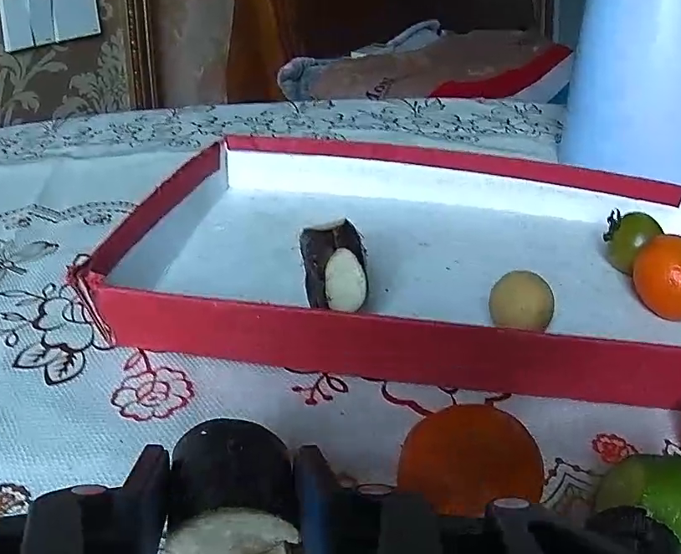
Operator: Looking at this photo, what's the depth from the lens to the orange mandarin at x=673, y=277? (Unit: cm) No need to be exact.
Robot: 27 cm
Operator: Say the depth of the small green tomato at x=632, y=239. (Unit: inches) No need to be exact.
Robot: 12 in
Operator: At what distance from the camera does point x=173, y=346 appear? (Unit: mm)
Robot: 240 mm
